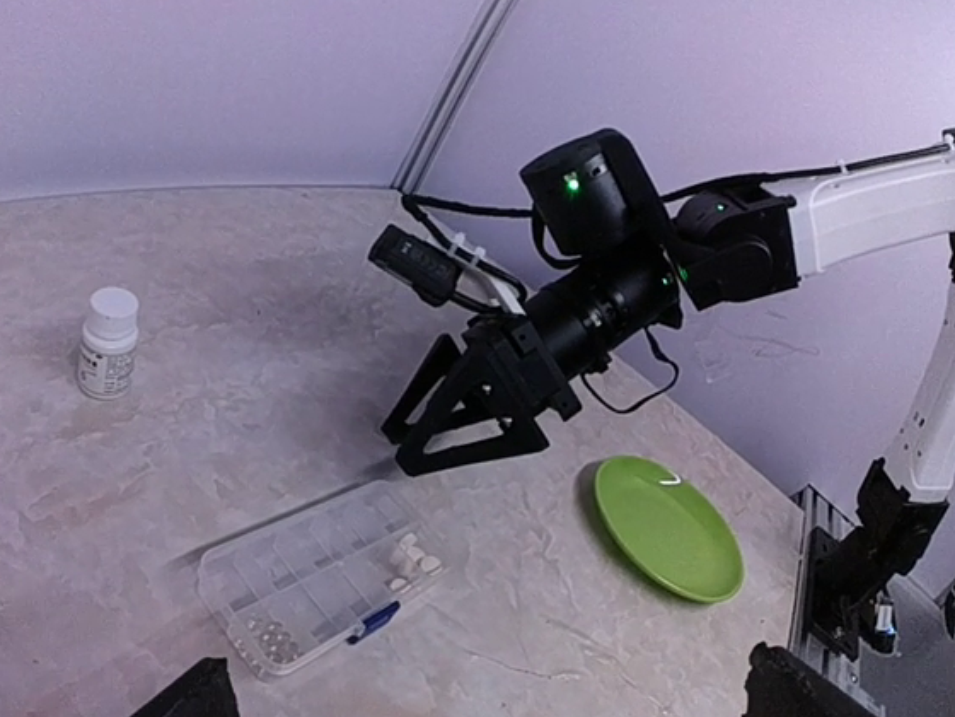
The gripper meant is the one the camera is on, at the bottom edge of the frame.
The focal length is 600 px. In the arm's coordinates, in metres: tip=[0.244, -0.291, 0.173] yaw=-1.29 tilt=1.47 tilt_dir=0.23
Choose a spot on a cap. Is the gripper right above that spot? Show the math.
Cap: at (113, 308)
Where the gripper would land: below the picture
Error right in the picture ≈ -0.171 m
Error up in the picture ≈ 0.209 m
Picture right, in the arm's axes = (cos(yaw), sin(yaw)) = (cos(-1.29), sin(-1.29)) = (0.277, -0.961)
Picture up, in the arm's axes = (-sin(yaw), cos(yaw)) = (0.961, 0.277)
Move = error right × picture right + error up × picture up = -0.171 × (0.277, -0.961) + 0.209 × (0.961, 0.277) = (0.153, 0.222) m
Target = tip + move = (0.244, -0.291) + (0.153, 0.222) = (0.397, -0.069) m
Distance to move = √(0.153² + 0.222²) = 0.270 m
Lined up (within 0.02 m)? 0.270 ≥ 0.02, so no
